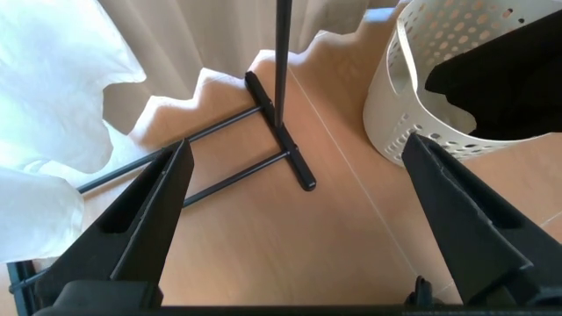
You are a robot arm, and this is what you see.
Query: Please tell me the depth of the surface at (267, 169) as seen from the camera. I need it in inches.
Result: 32.3
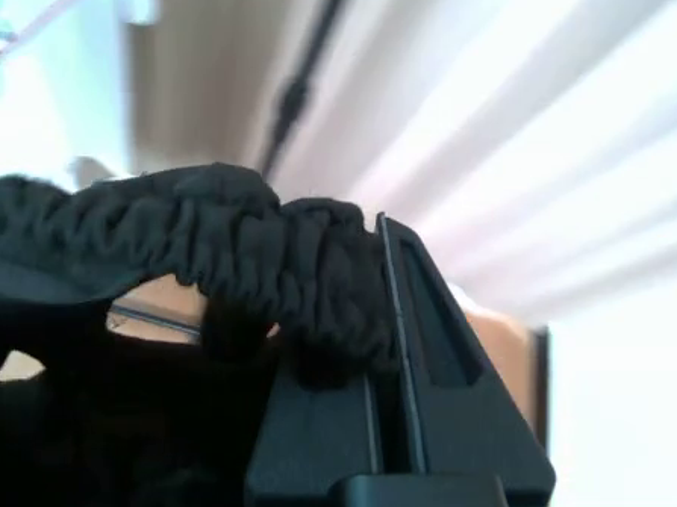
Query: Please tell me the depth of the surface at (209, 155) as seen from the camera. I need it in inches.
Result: 45.5
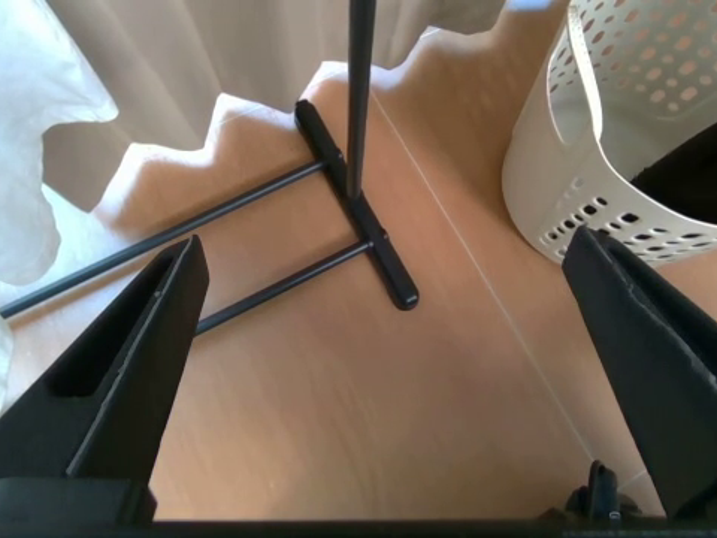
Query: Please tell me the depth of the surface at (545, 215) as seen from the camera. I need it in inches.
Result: 26.8
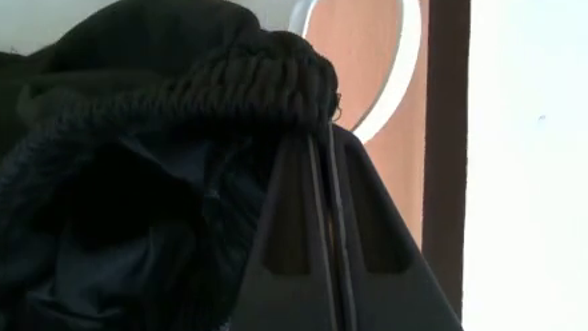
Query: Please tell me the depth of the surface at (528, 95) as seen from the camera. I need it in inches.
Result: 22.4
